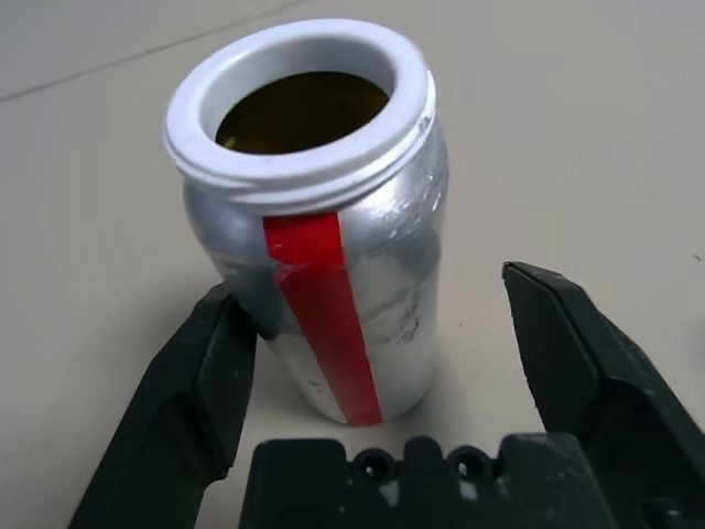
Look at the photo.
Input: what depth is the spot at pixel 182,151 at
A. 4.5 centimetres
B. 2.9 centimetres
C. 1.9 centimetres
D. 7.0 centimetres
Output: D
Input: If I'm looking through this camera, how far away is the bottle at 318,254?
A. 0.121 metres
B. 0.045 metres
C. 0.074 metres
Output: C
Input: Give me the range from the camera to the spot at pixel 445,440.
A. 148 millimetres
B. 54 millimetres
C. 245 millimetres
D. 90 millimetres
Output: A
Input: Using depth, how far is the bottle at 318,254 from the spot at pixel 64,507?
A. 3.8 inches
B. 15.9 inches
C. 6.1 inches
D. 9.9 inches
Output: C
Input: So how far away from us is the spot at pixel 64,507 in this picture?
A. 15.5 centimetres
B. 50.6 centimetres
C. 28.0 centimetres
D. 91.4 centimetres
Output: A
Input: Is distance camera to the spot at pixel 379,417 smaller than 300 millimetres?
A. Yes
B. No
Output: A
